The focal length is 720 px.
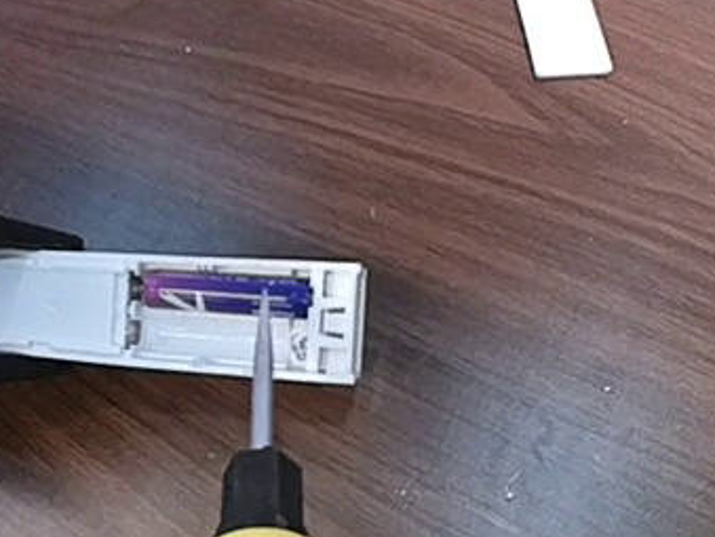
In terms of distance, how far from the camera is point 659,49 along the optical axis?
0.807 ft

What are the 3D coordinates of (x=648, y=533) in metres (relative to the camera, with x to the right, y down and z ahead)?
(0.085, 0.075, 0.185)

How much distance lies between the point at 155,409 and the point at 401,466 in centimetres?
7.9

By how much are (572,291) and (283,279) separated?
0.095 metres

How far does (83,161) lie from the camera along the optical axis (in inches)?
10.10

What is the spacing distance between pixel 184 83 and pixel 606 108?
15.7 centimetres

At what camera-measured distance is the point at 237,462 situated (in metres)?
0.111

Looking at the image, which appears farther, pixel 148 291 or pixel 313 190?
pixel 313 190

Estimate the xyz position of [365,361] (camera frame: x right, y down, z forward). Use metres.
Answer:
(0.003, 0.028, 0.215)

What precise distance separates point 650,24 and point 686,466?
16.2cm

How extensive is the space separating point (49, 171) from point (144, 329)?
0.377 ft

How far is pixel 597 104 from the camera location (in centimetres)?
24.0

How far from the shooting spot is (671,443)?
0.194 metres

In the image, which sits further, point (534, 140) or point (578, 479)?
point (534, 140)

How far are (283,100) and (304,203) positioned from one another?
0.145 ft

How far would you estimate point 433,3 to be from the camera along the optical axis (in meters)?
0.265

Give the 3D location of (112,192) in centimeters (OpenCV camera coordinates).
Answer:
(-8.9, -2.8, 24.9)

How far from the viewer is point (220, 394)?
0.215 m

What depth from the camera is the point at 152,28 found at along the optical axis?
0.913 ft

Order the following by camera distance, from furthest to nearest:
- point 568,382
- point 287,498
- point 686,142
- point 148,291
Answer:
1. point 686,142
2. point 568,382
3. point 148,291
4. point 287,498

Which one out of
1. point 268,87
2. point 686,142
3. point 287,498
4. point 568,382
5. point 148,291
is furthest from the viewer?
point 268,87

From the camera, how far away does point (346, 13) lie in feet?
0.880

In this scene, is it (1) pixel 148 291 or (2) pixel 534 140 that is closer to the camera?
(1) pixel 148 291
